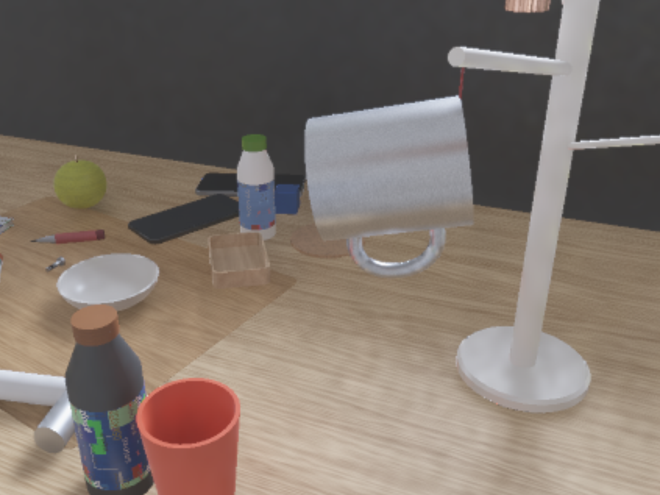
Please verify whether the lens is less than 17 cm from the mug located at 390,177.
No.

Please verify whether the lens is less than 50 cm from the surface at 89,195.
No.

Please verify whether the lens is less than 120 cm from the surface at 535,314.
Yes.

Please verify whether the lens is less than 60 cm from the bottle located at 256,188.
No.

Please verify whether the lens is less than 200 cm from the phone located at 184,219.
Yes.

Please verify whether the lens is less than 100 cm from the surface at 223,345.
Yes.

Which sits further from the lens, the surface at 44,448 or the surface at 654,320?
The surface at 654,320.

camera distance: the surface at 127,183 less than the surface at 492,358?
No.

